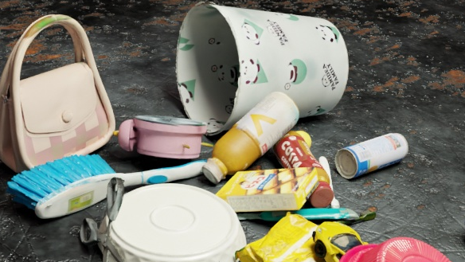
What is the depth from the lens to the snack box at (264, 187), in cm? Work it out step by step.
Edges: (217, 191), (315, 187)
True size across the view: about 14.9 cm
Apparent size = sqrt((315 - 217)^2 + (191 - 187)^2) = 98 px
Focal length: about 730 px
Depth = focal length * true size / apparent size = 730 * 14.9 / 98 = 111.0 cm
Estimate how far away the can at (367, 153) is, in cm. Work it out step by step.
Edges: (335, 167), (407, 141)
True size across the view: about 13.2 cm
Apparent size = sqrt((407 - 335)^2 + (167 - 141)^2) = 77 px
Depth = focal length * true size / apparent size = 730 * 13.2 / 77 = 125.1 cm
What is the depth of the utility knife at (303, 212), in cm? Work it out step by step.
Edges: (238, 215), (358, 214)
True size across the view: about 18.1 cm
Apparent size = sqrt((358 - 238)^2 + (215 - 214)^2) = 120 px
Depth = focal length * true size / apparent size = 730 * 18.1 / 120 = 110.1 cm
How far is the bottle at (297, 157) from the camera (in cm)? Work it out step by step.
Edges: (287, 132), (325, 207)
True size across the view: about 13.7 cm
Apparent size = sqrt((325 - 287)^2 + (207 - 132)^2) = 84 px
Depth = focal length * true size / apparent size = 730 * 13.7 / 84 = 119.1 cm
